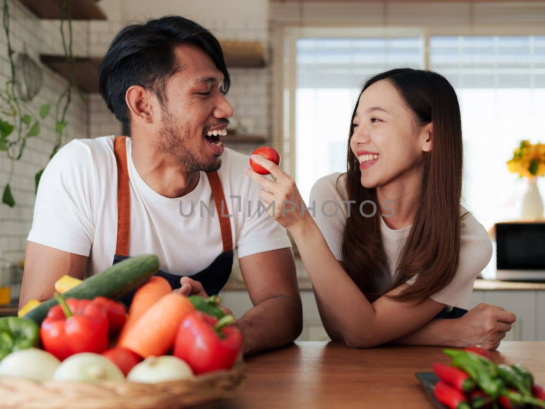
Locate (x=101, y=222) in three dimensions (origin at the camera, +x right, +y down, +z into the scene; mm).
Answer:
(-491, 52, 1806)

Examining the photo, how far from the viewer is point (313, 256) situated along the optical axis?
157 cm

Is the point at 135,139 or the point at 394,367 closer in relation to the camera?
the point at 394,367

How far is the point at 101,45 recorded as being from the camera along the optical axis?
4.32 metres

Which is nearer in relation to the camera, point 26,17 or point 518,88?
point 26,17

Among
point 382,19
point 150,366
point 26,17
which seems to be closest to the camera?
point 150,366

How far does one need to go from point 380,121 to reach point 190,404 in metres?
1.19

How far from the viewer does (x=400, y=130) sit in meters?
1.81

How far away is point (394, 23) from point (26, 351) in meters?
3.92

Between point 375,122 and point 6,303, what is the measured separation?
191 cm

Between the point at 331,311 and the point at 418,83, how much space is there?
0.73m

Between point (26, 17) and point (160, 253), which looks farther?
point (26, 17)

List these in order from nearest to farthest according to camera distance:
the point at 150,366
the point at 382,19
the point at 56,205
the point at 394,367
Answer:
the point at 150,366 → the point at 394,367 → the point at 56,205 → the point at 382,19

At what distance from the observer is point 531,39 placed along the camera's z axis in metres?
4.33

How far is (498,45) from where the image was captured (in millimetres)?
4328

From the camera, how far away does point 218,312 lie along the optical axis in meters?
1.02

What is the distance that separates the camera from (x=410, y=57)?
4.37m

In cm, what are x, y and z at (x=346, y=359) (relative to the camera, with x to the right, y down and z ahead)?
(16, 34, 138)

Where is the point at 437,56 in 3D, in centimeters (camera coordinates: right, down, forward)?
(115, -104, 435)

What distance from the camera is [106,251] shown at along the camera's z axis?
1.82 meters

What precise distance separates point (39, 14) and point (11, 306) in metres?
1.56

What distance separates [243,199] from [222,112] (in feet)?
0.90

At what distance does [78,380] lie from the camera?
805 mm
